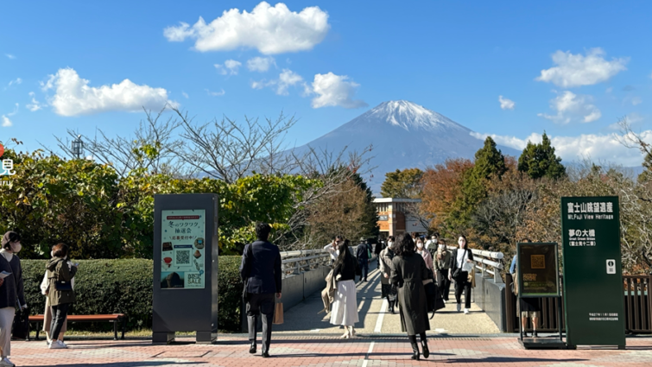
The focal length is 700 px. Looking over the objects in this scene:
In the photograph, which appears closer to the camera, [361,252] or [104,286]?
[104,286]

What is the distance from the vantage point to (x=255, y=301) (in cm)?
1014

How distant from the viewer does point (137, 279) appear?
12.9 m

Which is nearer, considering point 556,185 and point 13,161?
point 13,161

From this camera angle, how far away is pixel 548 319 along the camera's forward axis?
1190cm

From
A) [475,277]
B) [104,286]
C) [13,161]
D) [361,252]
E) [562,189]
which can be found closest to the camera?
[104,286]

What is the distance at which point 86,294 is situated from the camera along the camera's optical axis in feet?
42.6

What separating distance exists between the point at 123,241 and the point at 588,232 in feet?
34.0

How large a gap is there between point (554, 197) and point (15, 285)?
1224 inches

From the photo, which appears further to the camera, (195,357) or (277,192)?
(277,192)

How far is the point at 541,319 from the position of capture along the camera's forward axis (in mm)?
11950

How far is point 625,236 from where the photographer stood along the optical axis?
26.3 m

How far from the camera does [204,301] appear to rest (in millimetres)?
11212

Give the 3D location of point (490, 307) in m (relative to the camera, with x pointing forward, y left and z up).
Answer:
(14.22, -3.35, -2.52)

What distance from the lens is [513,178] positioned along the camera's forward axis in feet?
192

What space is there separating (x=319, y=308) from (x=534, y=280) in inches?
275

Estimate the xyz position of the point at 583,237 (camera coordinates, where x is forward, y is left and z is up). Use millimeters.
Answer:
(10339, -3833, -799)

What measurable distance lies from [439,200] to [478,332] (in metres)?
56.7

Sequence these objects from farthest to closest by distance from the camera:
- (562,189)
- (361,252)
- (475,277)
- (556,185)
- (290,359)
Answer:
1. (556,185)
2. (562,189)
3. (361,252)
4. (475,277)
5. (290,359)

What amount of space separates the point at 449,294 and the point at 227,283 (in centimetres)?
1048

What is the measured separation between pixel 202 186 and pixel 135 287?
4291 millimetres

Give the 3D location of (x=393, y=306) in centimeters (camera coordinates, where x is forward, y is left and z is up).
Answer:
(1549, -148, -271)

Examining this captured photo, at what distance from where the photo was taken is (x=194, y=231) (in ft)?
37.1
